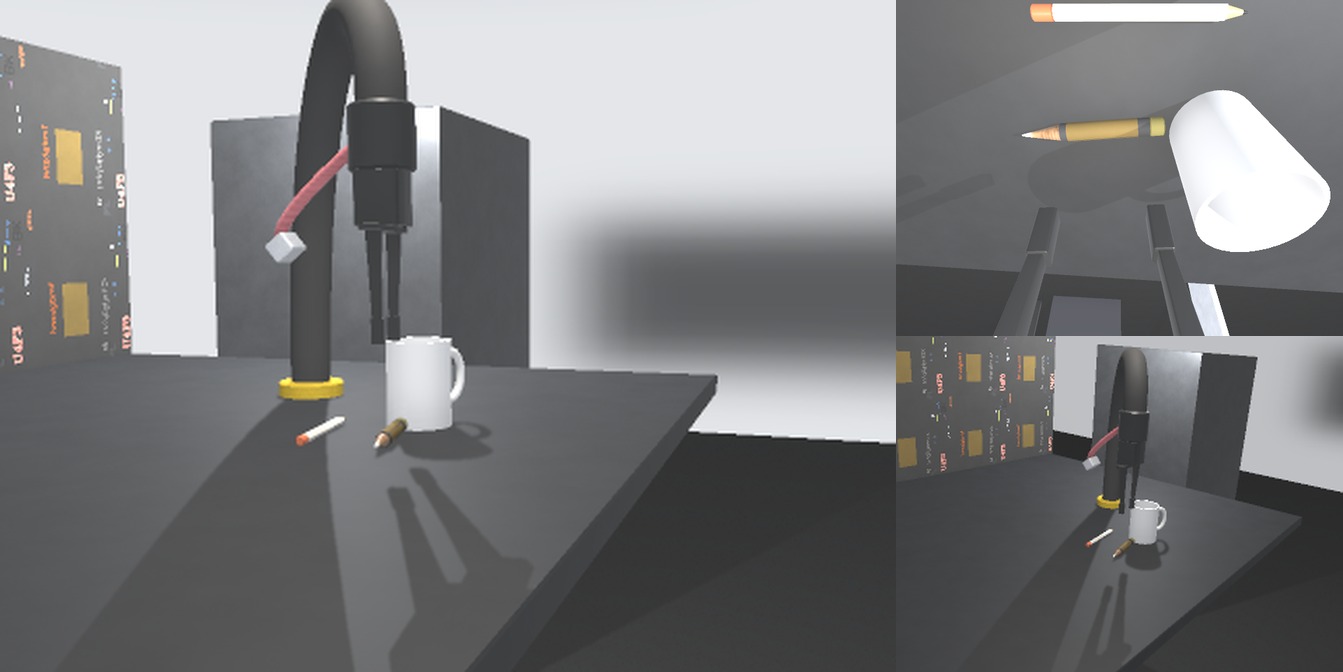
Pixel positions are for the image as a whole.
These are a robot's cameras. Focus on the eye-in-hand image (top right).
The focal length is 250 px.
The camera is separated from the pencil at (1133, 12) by 15.9 cm.
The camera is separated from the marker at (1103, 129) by 20.6 cm.
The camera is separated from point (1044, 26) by 17.2 cm.
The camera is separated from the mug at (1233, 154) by 14.1 cm.
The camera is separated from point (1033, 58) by 18.5 cm.
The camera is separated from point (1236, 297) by 227.2 cm.
